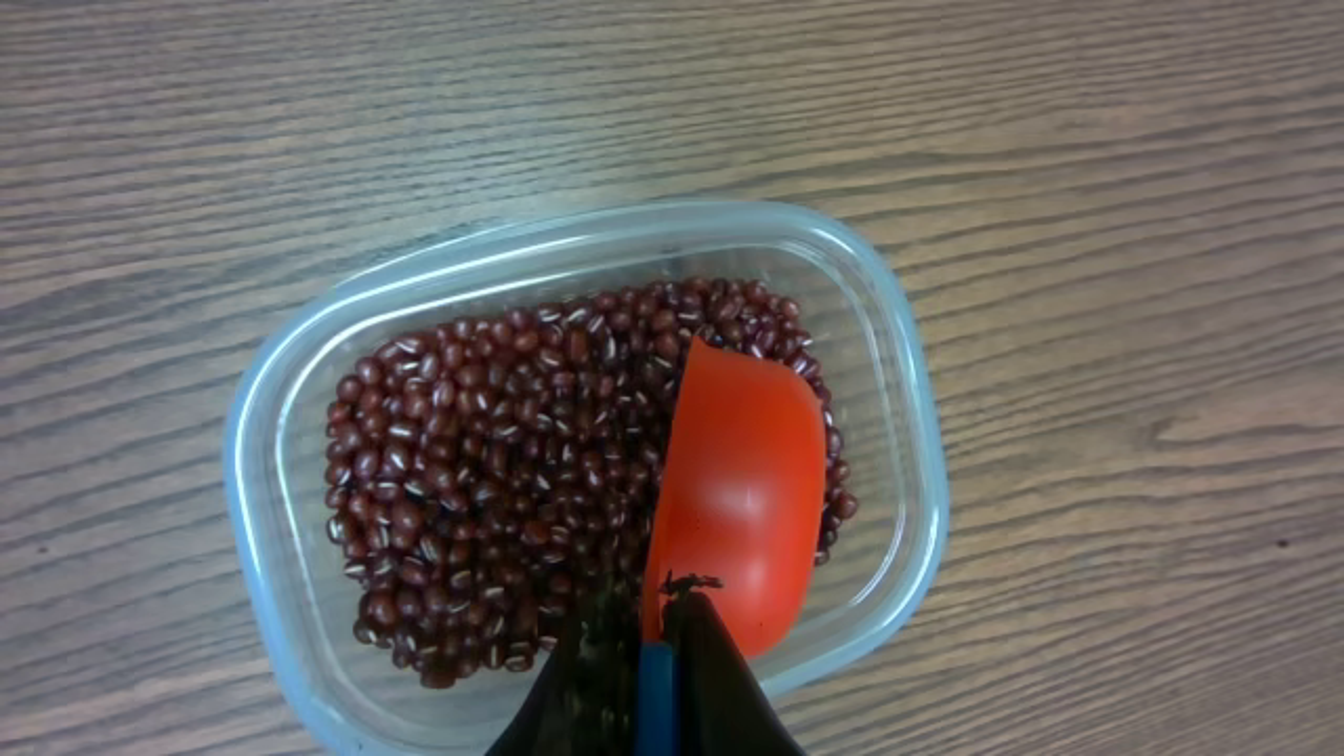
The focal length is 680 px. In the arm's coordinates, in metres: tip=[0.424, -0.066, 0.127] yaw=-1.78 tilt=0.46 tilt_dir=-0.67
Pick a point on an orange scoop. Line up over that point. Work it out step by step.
Orange scoop: at (744, 473)
Spot straight below the gripper: (595, 501)
Gap right in the image ≈ 0.020 m
Gap up in the image ≈ 0.017 m
Image right, in the arm's axes = (cos(yaw), sin(yaw)) = (cos(-1.78), sin(-1.78)) = (-0.208, -0.978)
Image up, in the arm's axes = (-sin(yaw), cos(yaw)) = (0.978, -0.208)
Move = gap right · image right + gap up · image up = 0.020 · (-0.208, -0.978) + 0.017 · (0.978, -0.208) = (0.012, -0.023) m
New position = tip + move = (0.424, -0.066) + (0.012, -0.023) = (0.436, -0.089) m
Distance to move = √(0.012² + (-0.023)²) = 0.026 m
Lined up before moving (within 0.02 m)? 0.026 ≥ 0.02, so no
